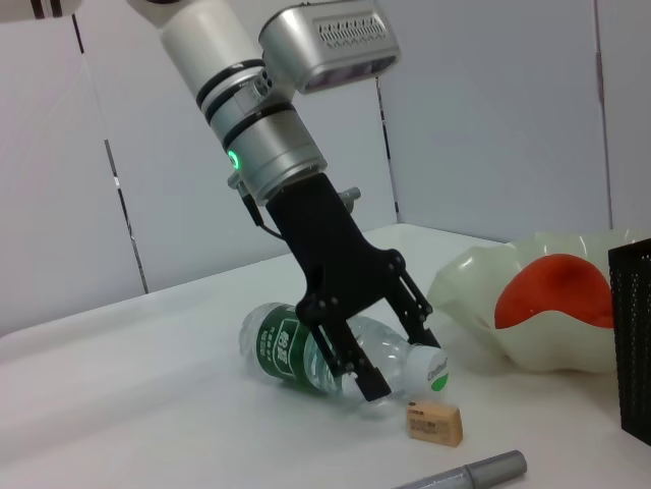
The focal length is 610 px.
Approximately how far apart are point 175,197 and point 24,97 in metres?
0.218

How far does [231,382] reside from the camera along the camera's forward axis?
1.709 feet

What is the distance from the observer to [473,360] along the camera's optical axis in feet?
1.579

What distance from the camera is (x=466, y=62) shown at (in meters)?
0.757

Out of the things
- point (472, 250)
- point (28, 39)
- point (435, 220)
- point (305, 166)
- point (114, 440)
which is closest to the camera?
point (305, 166)

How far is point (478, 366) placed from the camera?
47.0 cm

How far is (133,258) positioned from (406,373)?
0.547m

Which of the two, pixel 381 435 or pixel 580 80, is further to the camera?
pixel 580 80

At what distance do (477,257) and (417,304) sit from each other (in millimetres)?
169

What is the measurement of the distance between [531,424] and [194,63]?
305mm

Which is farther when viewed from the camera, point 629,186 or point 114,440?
point 629,186

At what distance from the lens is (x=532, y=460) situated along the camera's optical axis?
0.348 m

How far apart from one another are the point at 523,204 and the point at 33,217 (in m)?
0.612

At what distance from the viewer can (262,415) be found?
0.455 meters

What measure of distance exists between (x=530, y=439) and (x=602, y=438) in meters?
0.040

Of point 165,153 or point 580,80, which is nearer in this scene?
point 580,80

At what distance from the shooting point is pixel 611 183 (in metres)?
0.618

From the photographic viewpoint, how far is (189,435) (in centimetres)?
44.6

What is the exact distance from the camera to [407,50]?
0.856 m

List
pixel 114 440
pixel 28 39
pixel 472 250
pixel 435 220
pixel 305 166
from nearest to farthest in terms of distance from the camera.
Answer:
1. pixel 305 166
2. pixel 114 440
3. pixel 472 250
4. pixel 28 39
5. pixel 435 220

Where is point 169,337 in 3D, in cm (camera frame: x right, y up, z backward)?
(-17.3, -9.8, -65.6)

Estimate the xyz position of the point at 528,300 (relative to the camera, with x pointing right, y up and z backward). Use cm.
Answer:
(14.0, -3.9, -44.2)

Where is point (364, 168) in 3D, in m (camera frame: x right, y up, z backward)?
(0.051, 0.120, -0.959)
